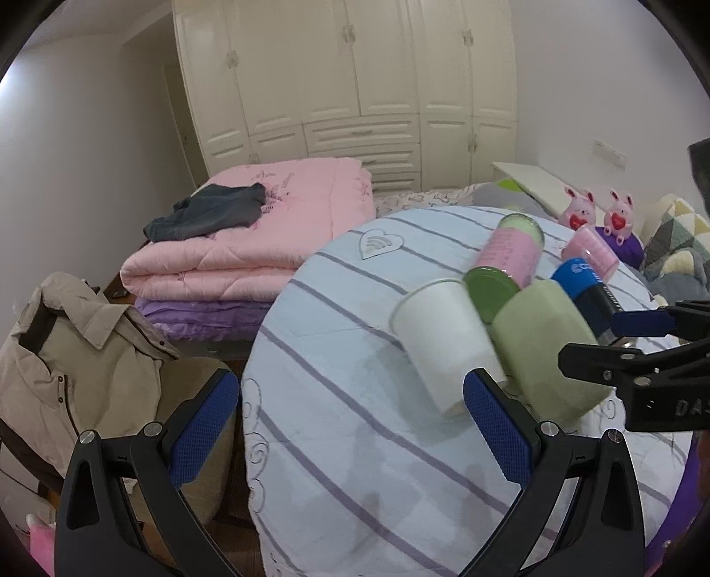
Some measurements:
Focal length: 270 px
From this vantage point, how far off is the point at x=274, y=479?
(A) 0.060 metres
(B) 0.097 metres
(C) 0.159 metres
C
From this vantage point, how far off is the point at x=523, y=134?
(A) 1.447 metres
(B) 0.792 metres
A
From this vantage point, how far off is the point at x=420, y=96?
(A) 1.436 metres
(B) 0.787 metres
A
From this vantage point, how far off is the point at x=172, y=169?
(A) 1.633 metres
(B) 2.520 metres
B
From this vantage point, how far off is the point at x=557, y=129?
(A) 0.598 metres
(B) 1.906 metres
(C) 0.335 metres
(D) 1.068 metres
D
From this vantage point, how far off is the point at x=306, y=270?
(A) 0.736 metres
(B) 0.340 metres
B
